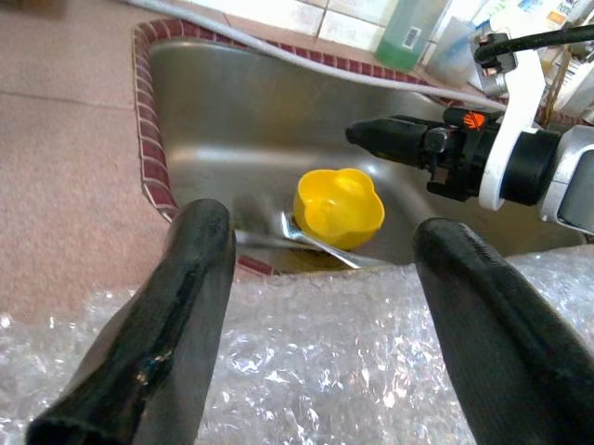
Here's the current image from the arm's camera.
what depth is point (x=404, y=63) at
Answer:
20.6 in
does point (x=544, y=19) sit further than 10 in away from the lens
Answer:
Yes
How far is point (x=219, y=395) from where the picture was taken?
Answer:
3.9 in
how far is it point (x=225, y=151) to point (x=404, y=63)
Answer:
11.1 in
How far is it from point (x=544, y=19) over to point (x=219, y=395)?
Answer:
26.6 in
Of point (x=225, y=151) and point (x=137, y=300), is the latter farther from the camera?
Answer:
No
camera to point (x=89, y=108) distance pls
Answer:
8.7 in
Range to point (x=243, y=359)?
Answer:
4.2 in
